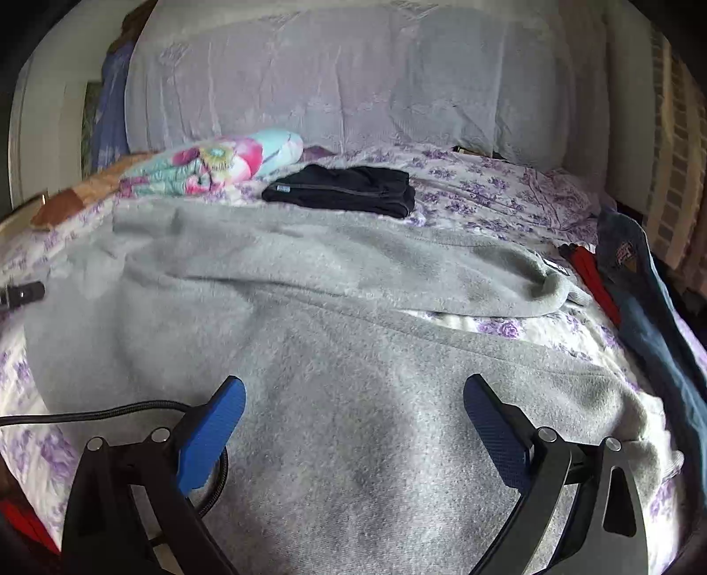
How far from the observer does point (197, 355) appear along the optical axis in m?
0.15

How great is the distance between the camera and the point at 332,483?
0.10m

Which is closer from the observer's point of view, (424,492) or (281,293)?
(424,492)

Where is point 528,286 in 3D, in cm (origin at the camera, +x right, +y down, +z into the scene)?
(19.9, -1.7, 26.9)

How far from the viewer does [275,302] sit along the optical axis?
7.75 inches

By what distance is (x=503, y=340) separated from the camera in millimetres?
174

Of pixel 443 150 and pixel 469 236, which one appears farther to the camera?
pixel 443 150

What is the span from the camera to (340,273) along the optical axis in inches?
9.19

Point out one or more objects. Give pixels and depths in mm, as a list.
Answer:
- grey pants (336, 310): 194 mm

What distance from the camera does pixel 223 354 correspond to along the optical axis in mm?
152

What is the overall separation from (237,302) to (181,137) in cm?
108.4

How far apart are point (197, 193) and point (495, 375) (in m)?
0.60

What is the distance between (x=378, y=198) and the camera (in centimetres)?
45.3

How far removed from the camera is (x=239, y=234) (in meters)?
0.22

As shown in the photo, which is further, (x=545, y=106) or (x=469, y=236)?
(x=545, y=106)

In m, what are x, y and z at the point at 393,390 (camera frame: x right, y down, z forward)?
(0.021, 0.049, 0.144)

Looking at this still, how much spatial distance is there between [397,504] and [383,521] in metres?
0.01

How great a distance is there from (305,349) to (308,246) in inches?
4.40
